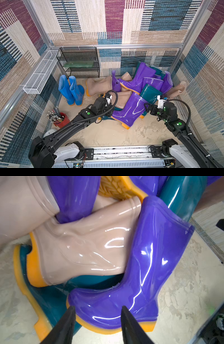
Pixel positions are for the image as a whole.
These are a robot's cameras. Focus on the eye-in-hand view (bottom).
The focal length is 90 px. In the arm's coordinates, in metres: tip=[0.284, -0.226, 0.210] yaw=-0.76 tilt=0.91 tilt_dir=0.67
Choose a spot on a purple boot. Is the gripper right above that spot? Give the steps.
Purple boot: pixel (150, 263)
Spot straight below the gripper: (90, 307)
Gap right in the picture ≈ 0.127 m
Gap up in the picture ≈ 0.081 m
Picture right, in the arm's axes = (cos(yaw), sin(yaw)) = (cos(-0.76), sin(-0.76)) = (0.725, -0.689)
Picture up, in the arm's axes = (-sin(yaw), cos(yaw)) = (0.689, 0.725)
Move = gap right * picture right + gap up * picture up = 0.127 * (0.725, -0.689) + 0.081 * (0.689, 0.725) = (0.148, -0.029) m
Goal = tip + move = (0.284, -0.226) + (0.148, -0.029) = (0.432, -0.255) m
Distance to move = sqrt(0.148^2 + (-0.029)^2) = 0.151 m
Lined up (within 0.02 m)? 0.151 >= 0.02, so no
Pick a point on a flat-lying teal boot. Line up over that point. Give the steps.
Flat-lying teal boot: pixel (50, 292)
Spot straight below the gripper: (90, 307)
Gap right in the picture ≈ -0.090 m
Gap up in the picture ≈ 0.029 m
Picture right, in the arm's axes = (cos(yaw), sin(yaw)) = (cos(-0.76), sin(-0.76)) = (0.725, -0.689)
Picture up, in the arm's axes = (-sin(yaw), cos(yaw)) = (0.689, 0.725)
Move = gap right * picture right + gap up * picture up = -0.090 * (0.725, -0.689) + 0.029 * (0.689, 0.725) = (-0.045, 0.083) m
Goal = tip + move = (0.284, -0.226) + (-0.045, 0.083) = (0.239, -0.143) m
Distance to move = sqrt((-0.045)^2 + 0.083^2) = 0.094 m
Lined up already (within 0.02 m)? 0.094 >= 0.02, so no
